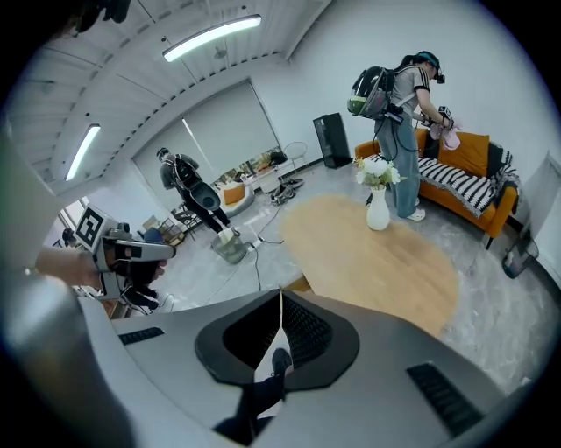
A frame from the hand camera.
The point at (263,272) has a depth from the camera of 1.23 metres.
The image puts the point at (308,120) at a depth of 2.63 metres.
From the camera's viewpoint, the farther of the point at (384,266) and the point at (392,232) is the point at (392,232).
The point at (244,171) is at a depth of 3.11 metres.
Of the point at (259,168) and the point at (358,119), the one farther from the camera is the point at (259,168).
